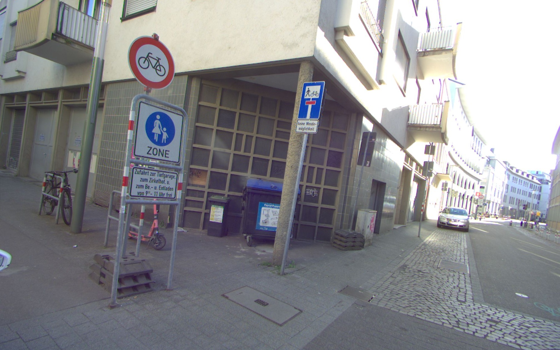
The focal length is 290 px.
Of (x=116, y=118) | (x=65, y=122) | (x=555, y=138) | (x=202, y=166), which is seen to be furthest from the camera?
(x=555, y=138)

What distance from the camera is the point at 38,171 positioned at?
12.7m

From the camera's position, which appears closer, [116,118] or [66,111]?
[116,118]

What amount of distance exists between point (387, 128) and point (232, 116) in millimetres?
5401

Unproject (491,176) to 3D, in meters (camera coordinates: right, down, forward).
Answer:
(54.88, -1.69, 75.04)

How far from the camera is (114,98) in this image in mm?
8695

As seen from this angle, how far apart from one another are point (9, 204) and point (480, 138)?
70.6 metres

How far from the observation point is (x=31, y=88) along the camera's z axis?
1240 cm

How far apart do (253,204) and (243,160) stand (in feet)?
5.05

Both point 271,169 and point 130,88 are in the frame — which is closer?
point 271,169

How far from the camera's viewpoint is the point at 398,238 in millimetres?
11043

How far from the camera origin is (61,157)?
11.1m

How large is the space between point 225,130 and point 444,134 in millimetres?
9467

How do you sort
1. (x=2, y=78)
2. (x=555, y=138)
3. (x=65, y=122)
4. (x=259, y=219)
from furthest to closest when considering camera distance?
1. (x=555, y=138)
2. (x=2, y=78)
3. (x=65, y=122)
4. (x=259, y=219)

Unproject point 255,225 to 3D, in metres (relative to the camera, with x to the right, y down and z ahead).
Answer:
(-0.57, 0.90, 6.32)

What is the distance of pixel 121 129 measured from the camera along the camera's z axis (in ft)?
27.5

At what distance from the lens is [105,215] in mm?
7506

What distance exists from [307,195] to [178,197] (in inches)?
186

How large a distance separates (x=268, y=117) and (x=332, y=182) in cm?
238

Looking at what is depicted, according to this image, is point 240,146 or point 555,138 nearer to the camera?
point 240,146

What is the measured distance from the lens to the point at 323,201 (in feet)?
25.9

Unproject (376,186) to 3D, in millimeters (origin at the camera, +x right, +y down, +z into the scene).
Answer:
(3656, 140, 11112)

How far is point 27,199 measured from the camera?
8232 mm
